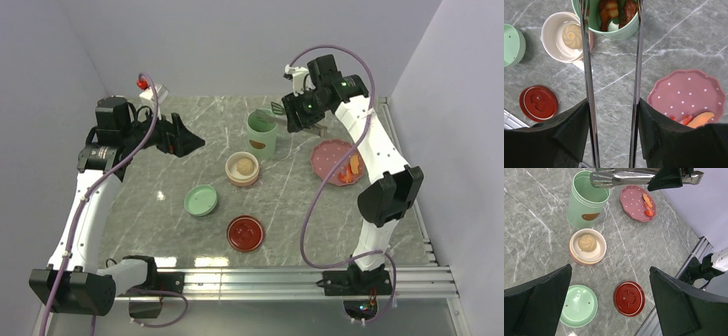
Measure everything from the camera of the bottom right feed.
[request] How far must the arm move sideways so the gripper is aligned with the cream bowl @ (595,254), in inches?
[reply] 2.5 left
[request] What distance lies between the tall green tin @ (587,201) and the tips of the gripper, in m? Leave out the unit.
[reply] 0.262
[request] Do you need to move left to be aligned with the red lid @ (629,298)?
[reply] No.
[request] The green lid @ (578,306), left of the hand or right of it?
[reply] left
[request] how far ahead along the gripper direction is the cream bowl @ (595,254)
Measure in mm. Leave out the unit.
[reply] 205
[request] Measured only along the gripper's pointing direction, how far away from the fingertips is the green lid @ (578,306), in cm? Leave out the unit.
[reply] 5.0
